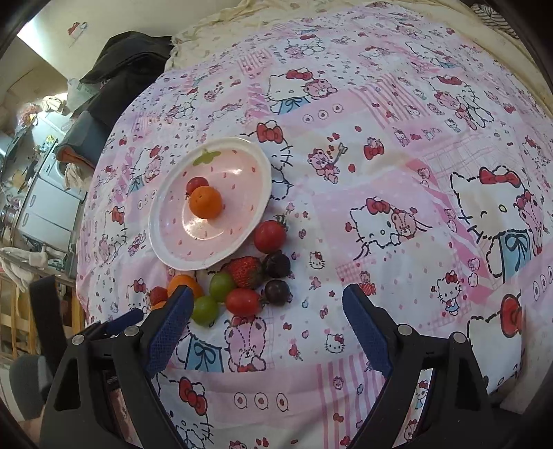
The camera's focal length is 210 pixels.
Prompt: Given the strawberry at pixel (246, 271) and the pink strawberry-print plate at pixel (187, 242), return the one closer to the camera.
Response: The strawberry is nearer.

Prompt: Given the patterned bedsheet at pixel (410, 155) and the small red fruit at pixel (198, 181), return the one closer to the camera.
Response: The patterned bedsheet is nearer.

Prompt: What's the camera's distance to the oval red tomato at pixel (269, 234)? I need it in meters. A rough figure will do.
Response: It's 0.21m away.

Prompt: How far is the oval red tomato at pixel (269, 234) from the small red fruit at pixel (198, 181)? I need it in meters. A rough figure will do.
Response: Close to 0.14m.

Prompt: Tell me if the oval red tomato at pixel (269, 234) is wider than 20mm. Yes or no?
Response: yes

